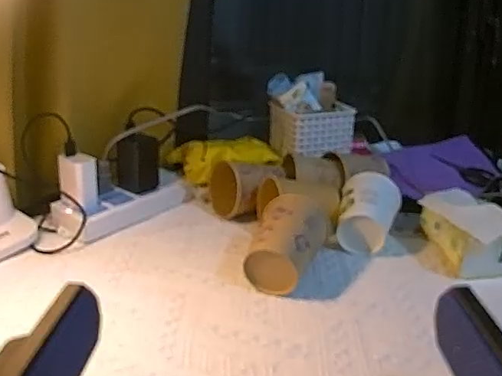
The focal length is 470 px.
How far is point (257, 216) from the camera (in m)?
0.581
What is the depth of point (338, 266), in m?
0.475
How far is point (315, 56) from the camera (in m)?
0.922
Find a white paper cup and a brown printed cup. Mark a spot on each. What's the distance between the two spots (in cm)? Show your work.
White paper cup: at (366, 209), depth ≈ 48.4 cm
Brown printed cup: at (289, 242), depth ≈ 41.4 cm
Offset in the image plane ≈ 8.8 cm
Depth offset = 48.4 − 41.4 = 7.0 cm
Total distance = √(offset in the image plane² + depth offset²) = √(8.8² + 7.0²) = 11.2 cm
